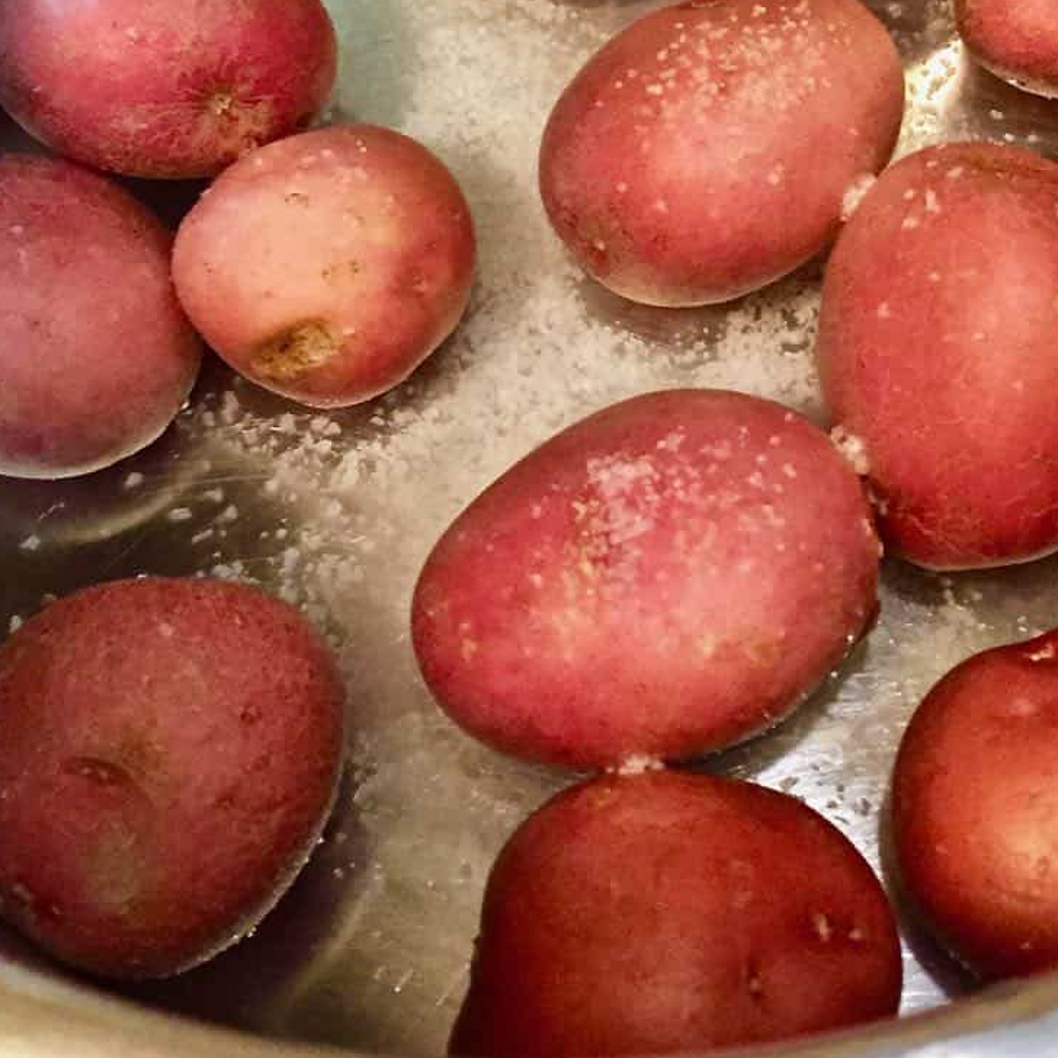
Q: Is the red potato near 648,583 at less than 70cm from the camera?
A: Yes
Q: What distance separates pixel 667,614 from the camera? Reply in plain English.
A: It's roughly 35.5cm from the lens.
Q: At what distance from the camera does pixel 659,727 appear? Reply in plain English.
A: Approximately 35.9cm.
